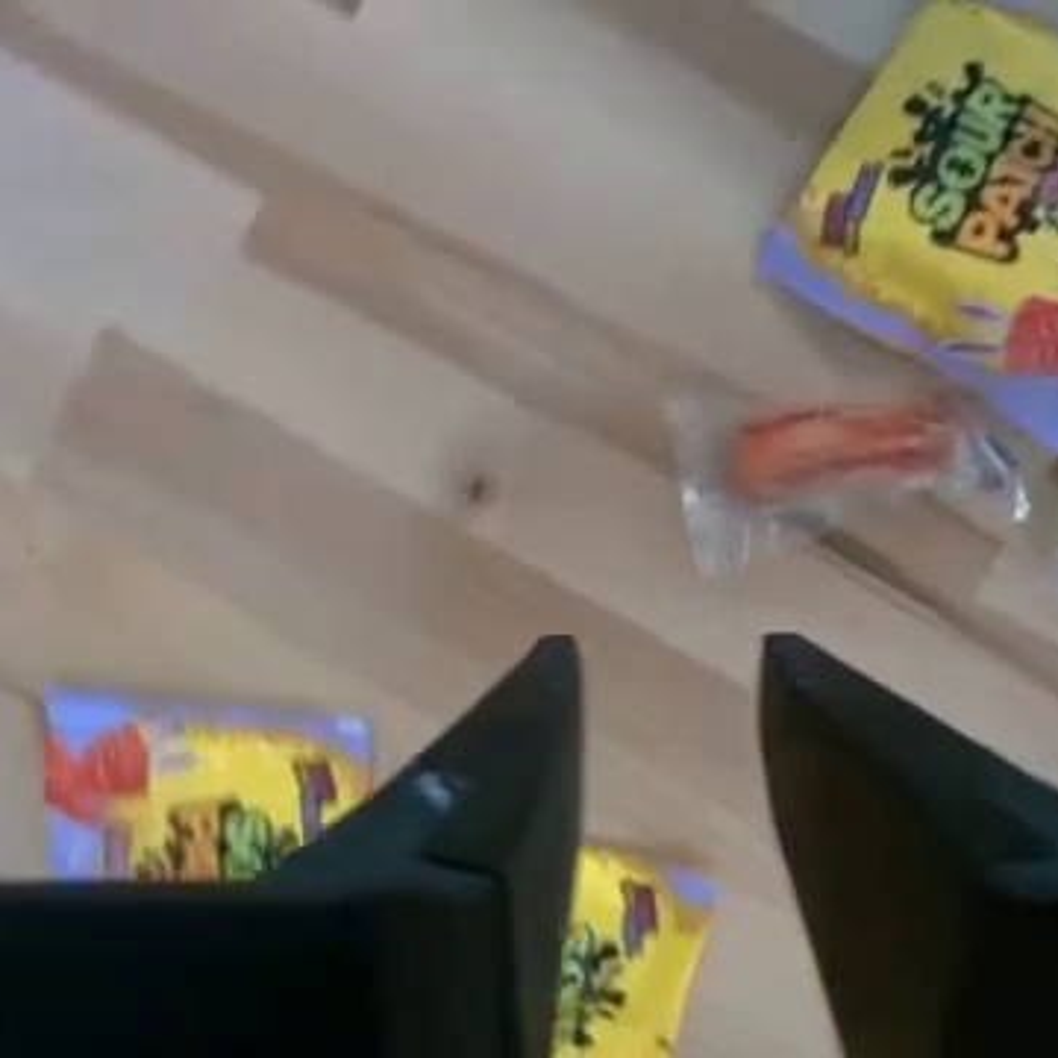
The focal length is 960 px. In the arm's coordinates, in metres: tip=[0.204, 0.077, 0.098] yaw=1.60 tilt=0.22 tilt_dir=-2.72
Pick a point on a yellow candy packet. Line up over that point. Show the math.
Yellow candy packet: at (1015, 192)
Going straight down, the gripper lands at: (697, 530)
Gap right in the picture ~ 0.064 m
Gap up in the picture ~ 0.072 m
Picture right, in the arm's axes = (cos(yaw), sin(yaw)) = (cos(1.60), sin(1.60)) = (-0.029, 1.000)
Picture up, in the arm's axes = (-sin(yaw), cos(yaw)) = (-1.000, -0.029)
Move = gap right * picture right + gap up * picture up = 0.064 * (-0.029, 1.000) + 0.072 * (-1.000, -0.029) = (-0.074, 0.062) m
Target = tip + move = (0.204, 0.077) + (-0.074, 0.062) = (0.130, 0.139) m
Distance to move = sqrt((-0.074)**2 + 0.062**2) = 0.097 m
Lined up to begin with (within 0.02 m)? 0.097 >= 0.02, so no
